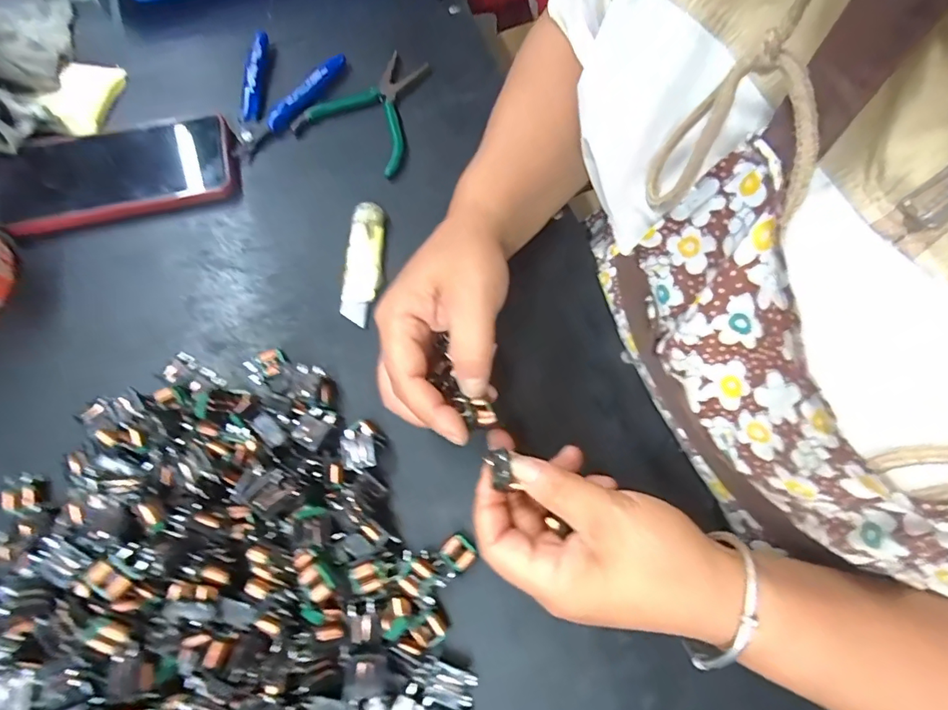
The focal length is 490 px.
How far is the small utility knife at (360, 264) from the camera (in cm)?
34.6
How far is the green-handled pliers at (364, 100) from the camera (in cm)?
40.1
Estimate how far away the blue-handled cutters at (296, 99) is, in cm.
39.7
